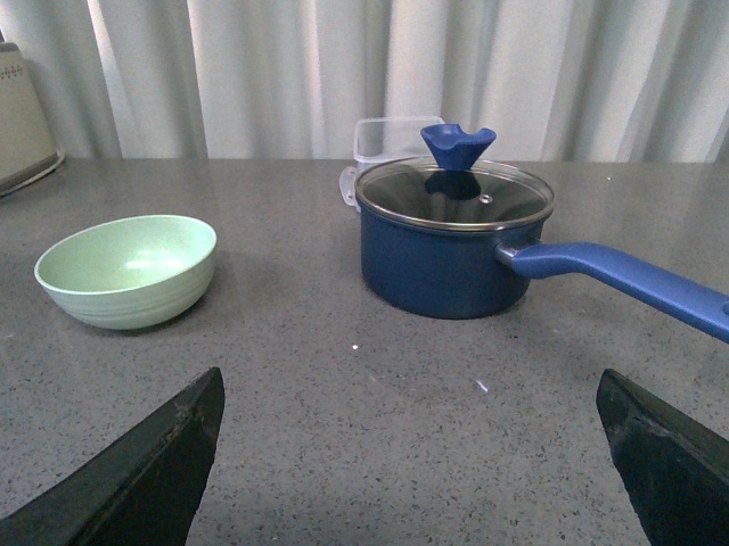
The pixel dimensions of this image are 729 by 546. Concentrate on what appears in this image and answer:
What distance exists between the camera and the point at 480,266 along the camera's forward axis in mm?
347

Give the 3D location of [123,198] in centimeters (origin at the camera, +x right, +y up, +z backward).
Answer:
(-33.5, 11.1, -62.6)

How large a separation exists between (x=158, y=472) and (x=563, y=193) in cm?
66.4

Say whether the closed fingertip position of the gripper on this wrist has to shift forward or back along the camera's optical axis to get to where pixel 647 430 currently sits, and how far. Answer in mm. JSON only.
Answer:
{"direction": "back", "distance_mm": 17}

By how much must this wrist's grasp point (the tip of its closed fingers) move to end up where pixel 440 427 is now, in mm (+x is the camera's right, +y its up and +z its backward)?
(39, -71, -183)

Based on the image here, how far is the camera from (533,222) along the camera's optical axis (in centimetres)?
34.0

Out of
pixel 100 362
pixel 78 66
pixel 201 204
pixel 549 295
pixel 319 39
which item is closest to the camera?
pixel 100 362

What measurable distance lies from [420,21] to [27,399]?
25.79 inches

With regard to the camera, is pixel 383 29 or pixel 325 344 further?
pixel 383 29

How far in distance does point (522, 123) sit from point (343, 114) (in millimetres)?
295

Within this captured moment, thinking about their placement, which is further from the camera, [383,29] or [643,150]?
[643,150]

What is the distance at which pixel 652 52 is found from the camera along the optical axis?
0.67 metres

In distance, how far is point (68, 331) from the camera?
0.37m

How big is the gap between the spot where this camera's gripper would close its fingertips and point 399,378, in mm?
227

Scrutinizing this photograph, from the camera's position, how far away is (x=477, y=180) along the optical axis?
1.315 feet

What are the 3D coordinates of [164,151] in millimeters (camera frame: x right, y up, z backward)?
(-351, 222, -789)

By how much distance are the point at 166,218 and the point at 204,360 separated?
6.26 inches

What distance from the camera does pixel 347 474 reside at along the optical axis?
25.4cm

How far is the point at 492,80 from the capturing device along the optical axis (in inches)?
27.97

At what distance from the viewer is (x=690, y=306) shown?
0.766ft

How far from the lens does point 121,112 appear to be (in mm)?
748

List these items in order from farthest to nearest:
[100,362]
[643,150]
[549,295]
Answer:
[643,150]
[549,295]
[100,362]

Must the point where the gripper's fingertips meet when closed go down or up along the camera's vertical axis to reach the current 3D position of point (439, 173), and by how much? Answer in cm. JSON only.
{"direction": "up", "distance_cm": 11.3}

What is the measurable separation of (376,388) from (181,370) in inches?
5.58

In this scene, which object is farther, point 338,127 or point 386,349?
point 338,127

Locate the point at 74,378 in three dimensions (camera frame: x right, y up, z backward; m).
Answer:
(-0.207, -0.071, -0.321)

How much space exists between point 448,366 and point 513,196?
0.503 feet
